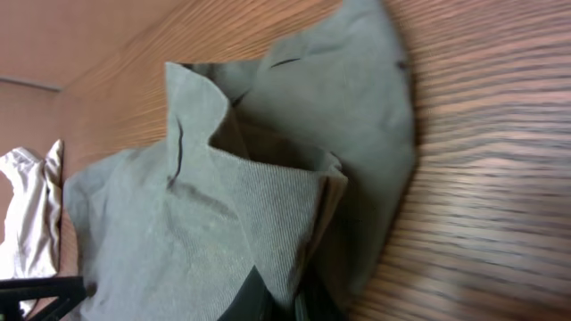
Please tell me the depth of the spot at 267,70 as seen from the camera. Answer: about 18.1 centimetres
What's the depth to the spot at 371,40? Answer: about 13.6 centimetres
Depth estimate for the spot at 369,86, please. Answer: about 13.4 centimetres
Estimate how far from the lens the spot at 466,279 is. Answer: about 10.3 centimetres
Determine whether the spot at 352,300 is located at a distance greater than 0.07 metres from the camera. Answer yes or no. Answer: yes
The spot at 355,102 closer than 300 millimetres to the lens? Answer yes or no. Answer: yes
